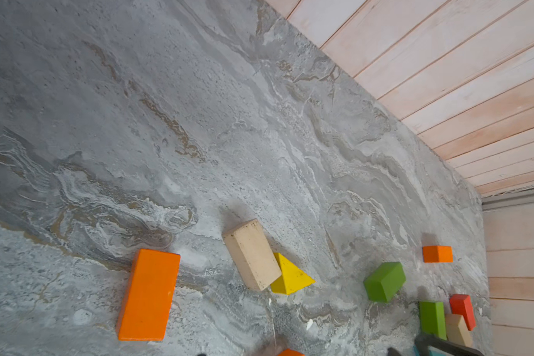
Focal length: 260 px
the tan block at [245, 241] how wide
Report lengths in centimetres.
3.6 cm
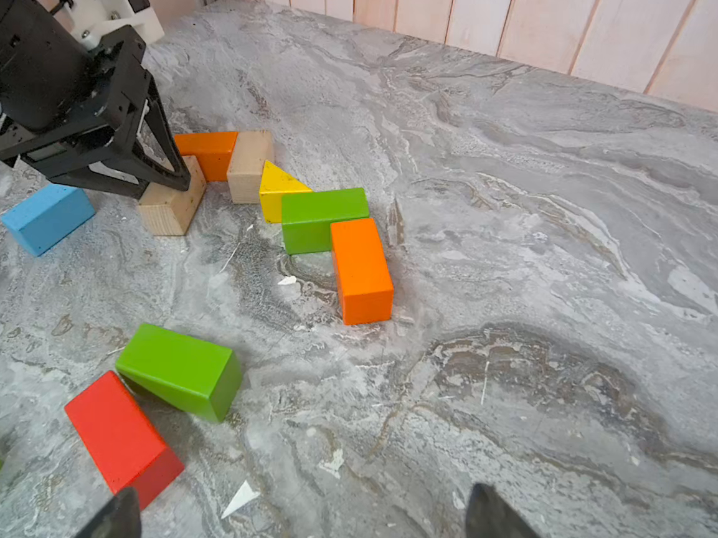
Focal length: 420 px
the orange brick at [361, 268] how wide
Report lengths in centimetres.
3.1 cm
